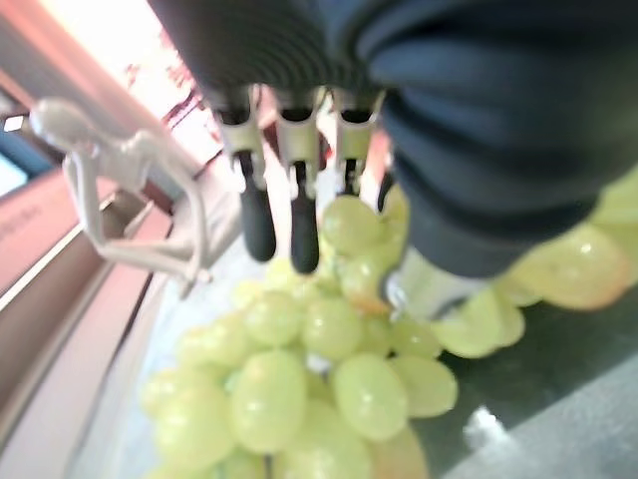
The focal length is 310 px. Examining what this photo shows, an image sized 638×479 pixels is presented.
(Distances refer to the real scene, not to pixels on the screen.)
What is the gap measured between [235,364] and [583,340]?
108mm

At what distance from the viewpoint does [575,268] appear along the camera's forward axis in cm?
9.5

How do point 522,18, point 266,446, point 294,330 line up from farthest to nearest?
point 294,330 > point 266,446 > point 522,18

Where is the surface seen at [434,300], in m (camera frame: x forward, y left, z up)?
(0.089, -0.031, -0.012)

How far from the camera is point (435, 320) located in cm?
10.0

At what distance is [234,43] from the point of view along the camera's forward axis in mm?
69

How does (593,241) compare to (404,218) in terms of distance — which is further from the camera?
(404,218)

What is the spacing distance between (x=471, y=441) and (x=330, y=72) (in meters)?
0.110

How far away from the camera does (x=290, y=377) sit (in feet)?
0.295

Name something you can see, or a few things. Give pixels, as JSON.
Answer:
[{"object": "grapes", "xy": [330, 368]}]

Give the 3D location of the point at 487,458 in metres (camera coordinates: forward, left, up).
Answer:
(0.089, -0.045, -0.056)

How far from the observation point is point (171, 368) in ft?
0.347

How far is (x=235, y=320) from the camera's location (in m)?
0.113

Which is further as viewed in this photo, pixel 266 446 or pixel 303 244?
pixel 303 244

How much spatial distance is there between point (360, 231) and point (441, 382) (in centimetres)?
6.3

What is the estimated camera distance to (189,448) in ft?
0.280

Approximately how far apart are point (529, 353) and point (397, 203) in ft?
0.233

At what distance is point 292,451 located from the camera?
89 mm
